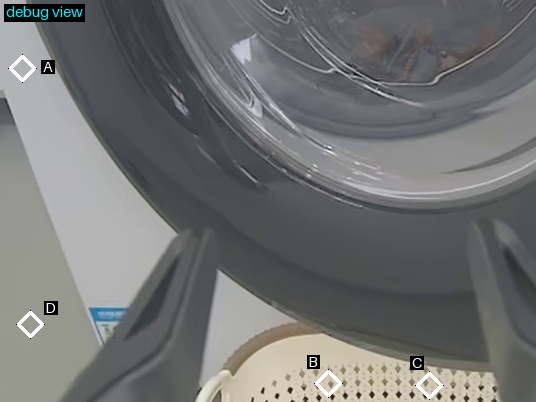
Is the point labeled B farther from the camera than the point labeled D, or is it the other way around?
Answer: the point labeled D
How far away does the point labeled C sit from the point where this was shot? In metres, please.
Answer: approximately 0.584 metres
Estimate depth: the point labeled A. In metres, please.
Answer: approximately 0.523 metres
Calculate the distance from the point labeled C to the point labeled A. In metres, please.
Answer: approximately 0.439 metres
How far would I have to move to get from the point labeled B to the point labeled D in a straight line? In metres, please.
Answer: approximately 0.427 metres
